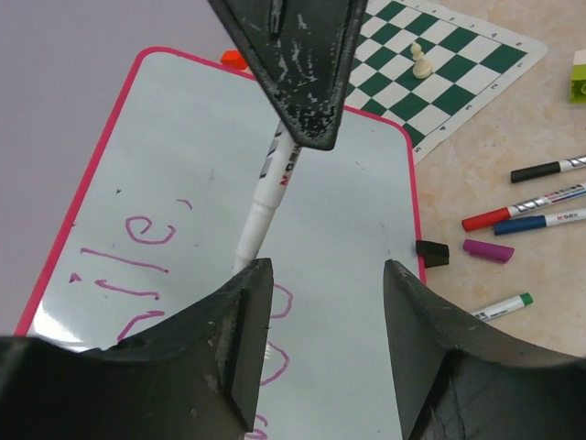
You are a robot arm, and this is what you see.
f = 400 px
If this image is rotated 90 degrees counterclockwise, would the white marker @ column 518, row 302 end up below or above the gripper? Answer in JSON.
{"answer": "above"}
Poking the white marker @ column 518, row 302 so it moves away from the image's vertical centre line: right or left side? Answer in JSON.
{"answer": "left"}
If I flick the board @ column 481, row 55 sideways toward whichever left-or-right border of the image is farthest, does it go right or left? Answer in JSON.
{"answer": "left"}
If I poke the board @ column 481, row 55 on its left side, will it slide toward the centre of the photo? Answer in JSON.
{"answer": "no"}
